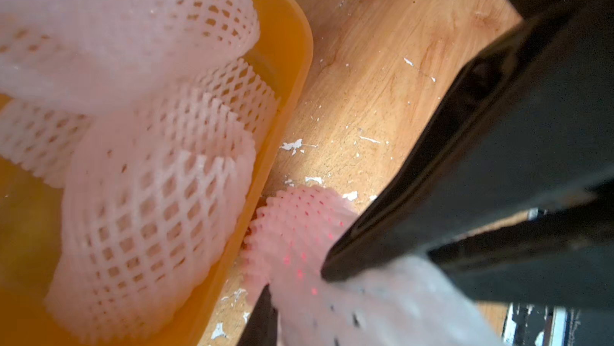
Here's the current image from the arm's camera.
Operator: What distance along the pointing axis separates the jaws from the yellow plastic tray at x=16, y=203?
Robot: About 0.058 metres
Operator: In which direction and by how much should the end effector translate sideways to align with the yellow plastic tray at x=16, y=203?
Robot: Left by 0.166 metres
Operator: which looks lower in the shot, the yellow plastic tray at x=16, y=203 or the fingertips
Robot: The fingertips
